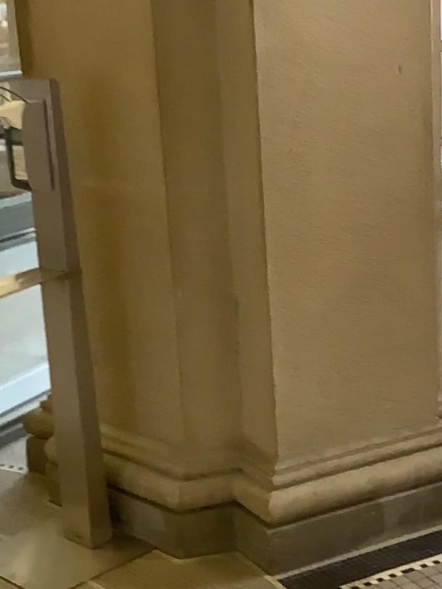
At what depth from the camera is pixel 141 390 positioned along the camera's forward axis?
11.0 ft

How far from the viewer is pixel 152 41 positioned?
3056 mm

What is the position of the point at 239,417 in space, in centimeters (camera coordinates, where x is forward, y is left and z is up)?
(322, -5, -34)

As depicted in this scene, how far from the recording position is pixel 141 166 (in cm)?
317

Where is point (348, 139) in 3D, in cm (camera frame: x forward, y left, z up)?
(310, -34, 41)

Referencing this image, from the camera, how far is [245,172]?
9.91 feet

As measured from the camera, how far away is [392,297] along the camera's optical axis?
3.33 m

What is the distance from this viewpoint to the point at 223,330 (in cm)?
320

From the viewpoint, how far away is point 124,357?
3.41 metres

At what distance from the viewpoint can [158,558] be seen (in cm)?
326

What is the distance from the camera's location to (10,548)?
3386 millimetres
